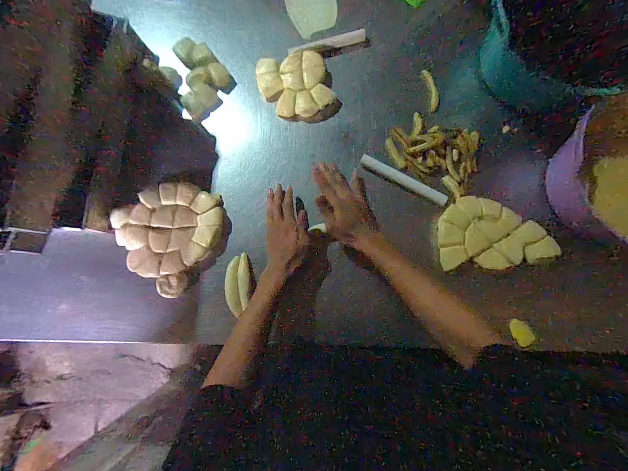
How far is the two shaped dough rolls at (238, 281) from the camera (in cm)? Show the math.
Edges: (241, 252), (238, 317)
Physical size ≈ 12.6 cm
Apparent size = √((241 - 238)² + (317 - 252)²) = 65 px
Focal length ≈ 270 px
Distance = focal length × physical size / apparent size = 270 × 12.6 / 65 = 52.3 cm
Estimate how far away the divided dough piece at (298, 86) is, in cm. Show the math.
Edges: (259, 92), (335, 92)
Physical size ≈ 16.1 cm
Apparent size = 335 - 259 = 76 px
Distance = focal length × physical size / apparent size = 270 × 16.1 / 76 = 57.2 cm
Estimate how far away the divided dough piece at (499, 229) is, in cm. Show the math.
Edges: (436, 246), (558, 243)
Physical size ≈ 22.7 cm
Apparent size = √((558 - 436)² + (246 - 243)²) = 122 px
Distance = focal length × physical size / apparent size = 270 × 22.7 / 122 = 50.2 cm
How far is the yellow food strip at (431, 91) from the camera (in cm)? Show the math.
Edges: (425, 69), (435, 112)
Physical size ≈ 9.2 cm
Apparent size = √((435 - 425)² + (112 - 69)²) = 44 px
Distance = focal length × physical size / apparent size = 270 × 9.2 / 44 = 56.5 cm
